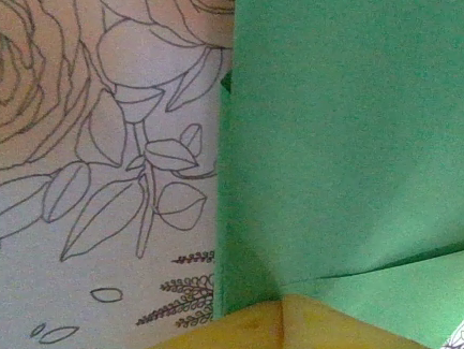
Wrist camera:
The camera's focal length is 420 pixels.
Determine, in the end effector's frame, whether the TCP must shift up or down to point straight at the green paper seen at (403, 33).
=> up
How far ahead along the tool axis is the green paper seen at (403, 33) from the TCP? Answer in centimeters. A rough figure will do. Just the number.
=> 2
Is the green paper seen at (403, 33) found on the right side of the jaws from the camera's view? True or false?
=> true
